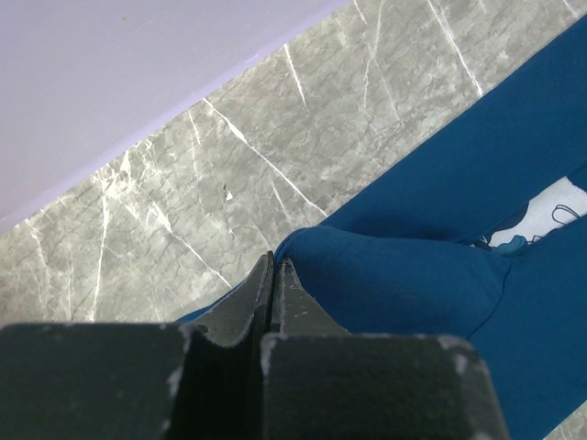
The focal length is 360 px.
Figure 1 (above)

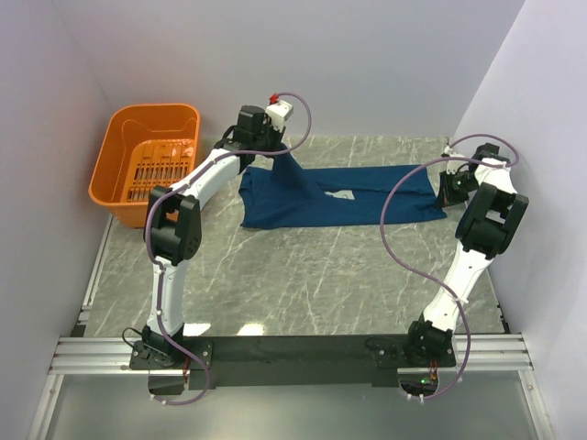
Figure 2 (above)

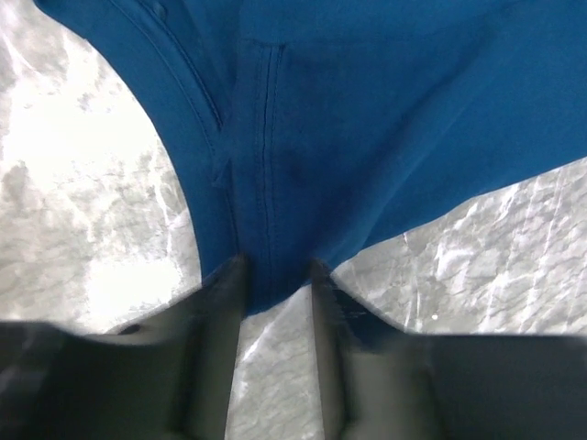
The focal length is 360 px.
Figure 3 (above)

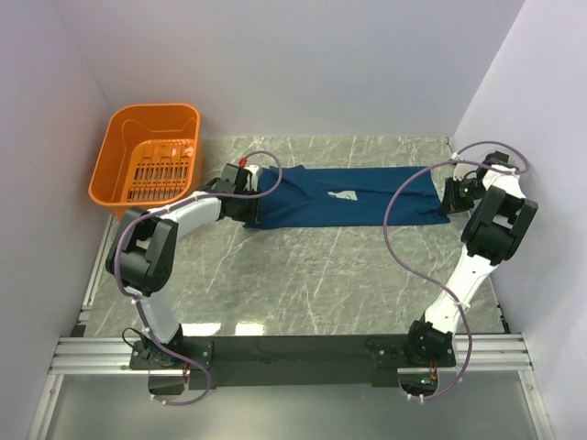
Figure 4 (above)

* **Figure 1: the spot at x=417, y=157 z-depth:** 30.4 cm
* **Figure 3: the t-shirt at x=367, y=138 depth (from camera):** 16.6 cm
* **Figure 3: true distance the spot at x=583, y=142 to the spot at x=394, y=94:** 11.3 cm
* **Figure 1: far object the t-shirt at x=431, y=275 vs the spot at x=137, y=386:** The t-shirt at x=431, y=275
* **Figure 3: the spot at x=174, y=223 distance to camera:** 16.5 cm
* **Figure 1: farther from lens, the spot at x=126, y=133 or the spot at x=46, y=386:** The spot at x=126, y=133
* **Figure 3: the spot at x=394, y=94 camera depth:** 16.2 cm
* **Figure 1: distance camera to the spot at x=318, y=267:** 20.8 cm
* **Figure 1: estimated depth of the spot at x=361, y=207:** 29.7 cm
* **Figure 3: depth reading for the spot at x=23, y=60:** 13.7 cm
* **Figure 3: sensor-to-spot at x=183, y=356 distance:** 6.9 cm
